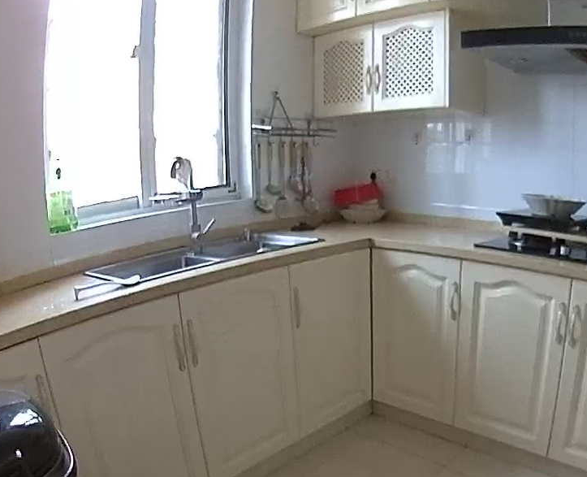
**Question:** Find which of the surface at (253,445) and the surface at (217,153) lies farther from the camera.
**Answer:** the surface at (217,153)

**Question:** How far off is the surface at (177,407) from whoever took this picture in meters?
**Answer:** approximately 1.43 m

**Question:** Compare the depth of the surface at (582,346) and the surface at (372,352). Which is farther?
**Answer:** the surface at (372,352)

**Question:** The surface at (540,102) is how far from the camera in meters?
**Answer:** approximately 1.98 m

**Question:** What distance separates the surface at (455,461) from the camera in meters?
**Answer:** approximately 1.67 m

